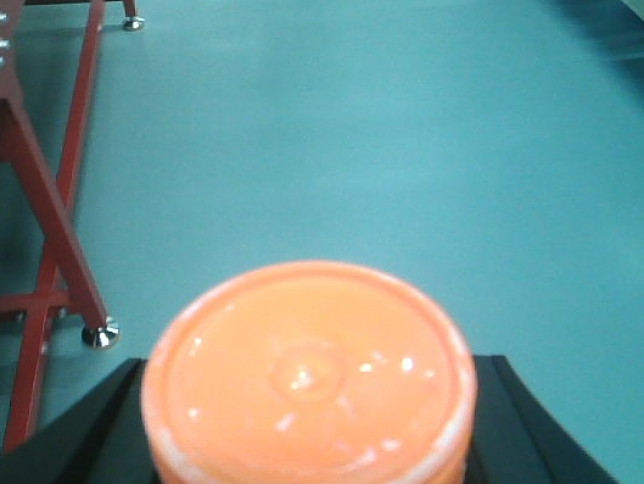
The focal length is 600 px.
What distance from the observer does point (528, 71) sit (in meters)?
2.04

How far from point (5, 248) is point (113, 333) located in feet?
1.29

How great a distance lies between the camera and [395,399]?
3.73 inches

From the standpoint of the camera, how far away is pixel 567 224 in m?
1.61

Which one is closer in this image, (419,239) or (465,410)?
(465,410)

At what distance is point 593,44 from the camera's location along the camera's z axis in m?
2.17

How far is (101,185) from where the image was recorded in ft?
5.24

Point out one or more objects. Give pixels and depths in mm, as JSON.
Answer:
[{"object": "orange container", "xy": [307, 399], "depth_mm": 95}]

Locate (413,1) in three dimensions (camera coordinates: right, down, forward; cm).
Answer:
(34.9, -92.1, 229.6)

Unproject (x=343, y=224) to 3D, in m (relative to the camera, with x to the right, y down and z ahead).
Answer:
(0.057, -0.045, 1.563)

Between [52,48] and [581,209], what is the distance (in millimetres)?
1723

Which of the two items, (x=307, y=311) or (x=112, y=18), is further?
(x=112, y=18)

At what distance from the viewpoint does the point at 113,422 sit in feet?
0.36

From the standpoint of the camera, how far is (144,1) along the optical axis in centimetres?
219.6

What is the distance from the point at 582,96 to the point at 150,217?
1.42m

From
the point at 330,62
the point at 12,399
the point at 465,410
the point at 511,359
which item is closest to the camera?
the point at 465,410

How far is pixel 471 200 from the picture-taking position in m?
1.65

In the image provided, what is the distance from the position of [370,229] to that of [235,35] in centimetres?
96.6
